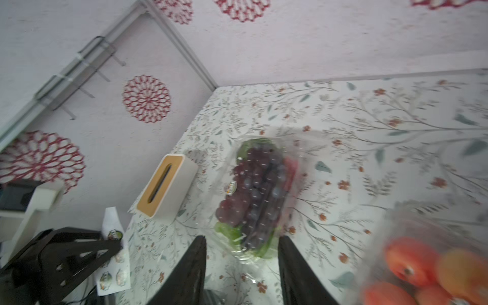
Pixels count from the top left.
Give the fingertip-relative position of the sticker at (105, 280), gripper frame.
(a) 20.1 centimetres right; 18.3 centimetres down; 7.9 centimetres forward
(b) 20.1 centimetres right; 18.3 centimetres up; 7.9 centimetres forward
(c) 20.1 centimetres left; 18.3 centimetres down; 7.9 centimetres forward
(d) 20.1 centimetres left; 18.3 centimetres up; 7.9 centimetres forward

c

